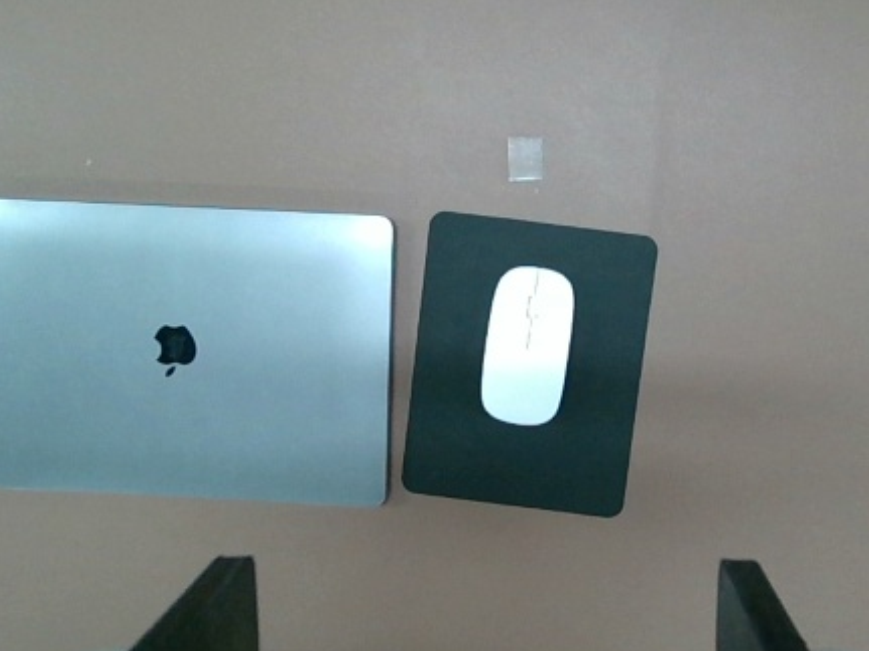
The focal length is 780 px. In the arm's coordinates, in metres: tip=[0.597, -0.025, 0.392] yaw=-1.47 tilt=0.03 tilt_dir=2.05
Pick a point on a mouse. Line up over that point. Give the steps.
Mouse: at (529, 319)
Where the gripper would land: (542, 313)
Gap right in the image ~ -0.009 m
Gap up in the image ~ -0.004 m
Image right, in the arm's axes = (cos(yaw), sin(yaw)) = (cos(-1.47), sin(-1.47)) = (0.101, -0.995)
Image up, in the arm's axes = (-sin(yaw), cos(yaw)) = (0.995, 0.101)
Move = gap right * image right + gap up * image up = -0.009 * (0.101, -0.995) + (-0.004) * (0.995, 0.101) = (-0.005, 0.009) m
Target = tip + move = (0.597, -0.025) + (-0.005, 0.009) = (0.592, -0.016) m
Length of the move = sqrt((-0.005)**2 + 0.009**2) = 0.010 m
Lined up before moving (within 0.02 m)? 0.010 < 0.02, so yes
